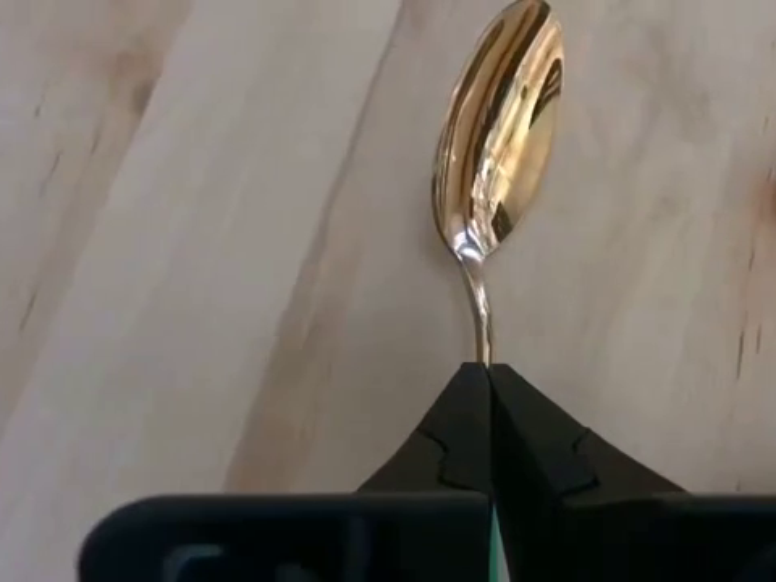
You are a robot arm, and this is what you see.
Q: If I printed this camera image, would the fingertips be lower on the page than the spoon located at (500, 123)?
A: yes
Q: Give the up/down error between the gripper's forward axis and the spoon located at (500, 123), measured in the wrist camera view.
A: up 5.0 cm
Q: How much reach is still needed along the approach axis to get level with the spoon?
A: approximately 2.1 cm
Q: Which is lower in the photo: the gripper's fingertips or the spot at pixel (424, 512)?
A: the spot at pixel (424, 512)
